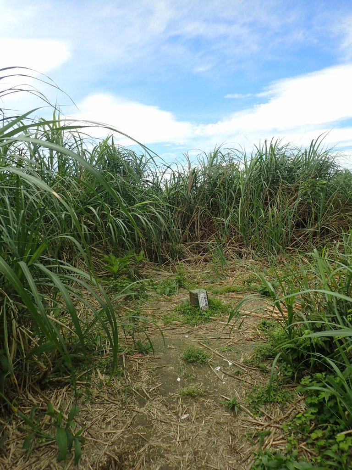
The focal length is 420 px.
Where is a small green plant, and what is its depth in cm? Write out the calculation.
Position in the image: (60, 434)
Edge pixels: (17, 413), (83, 443)
Size in pixels = √((83 - 17)² + (443 - 413)²) = 72 px
True size ≈ 40.2 cm
Depth = focal length · true size / size in pixels = 420 · 40.2 / 72 = 234.5 cm
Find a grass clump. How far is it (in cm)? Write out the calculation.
Position in the image: (201, 315)
Edge pixels: (179, 315), (231, 308)
Size in pixels = √((231 - 179)² + (315 - 308)²) = 52 px
True size ≈ 48.2 cm
Depth = focal length · true size / size in pixels = 420 · 48.2 / 52 = 389.3 cm
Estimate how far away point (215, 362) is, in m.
3.100
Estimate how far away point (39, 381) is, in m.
2.681
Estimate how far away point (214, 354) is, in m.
3.213
